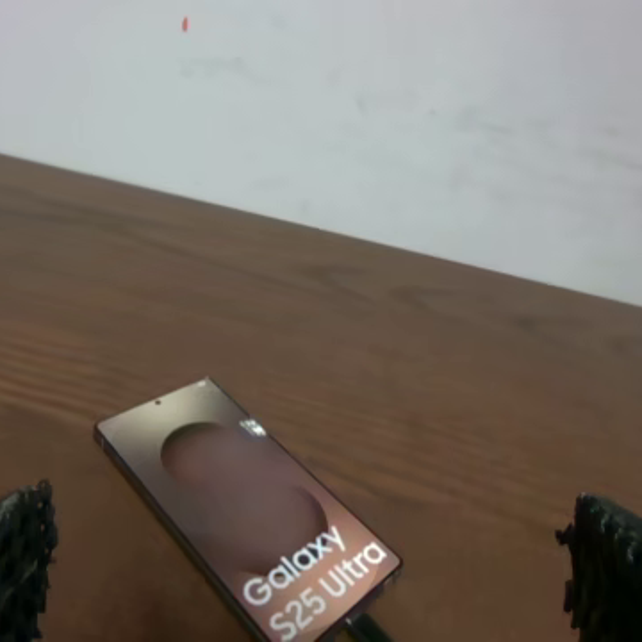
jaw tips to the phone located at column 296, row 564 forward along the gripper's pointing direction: 120 mm
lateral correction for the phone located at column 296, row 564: Left
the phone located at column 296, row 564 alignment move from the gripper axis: 12 mm left / 147 mm down
